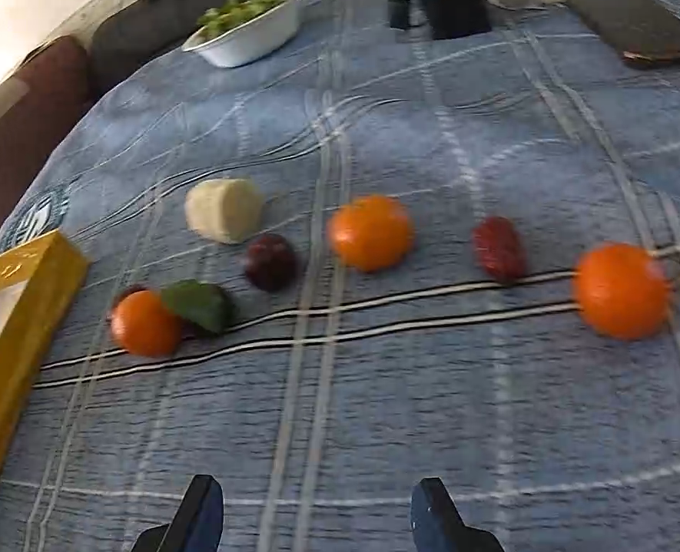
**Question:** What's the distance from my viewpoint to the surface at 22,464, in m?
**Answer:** About 0.228 m.

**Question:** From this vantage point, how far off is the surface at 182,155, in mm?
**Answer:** The depth is 390 mm.

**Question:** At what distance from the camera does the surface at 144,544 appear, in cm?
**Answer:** Estimated at 7.5 cm.

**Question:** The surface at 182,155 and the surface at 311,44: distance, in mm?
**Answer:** I get 196 mm.

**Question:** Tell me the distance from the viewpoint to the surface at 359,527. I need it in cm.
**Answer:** Approximately 14.1 cm.

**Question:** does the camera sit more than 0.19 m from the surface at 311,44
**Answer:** yes

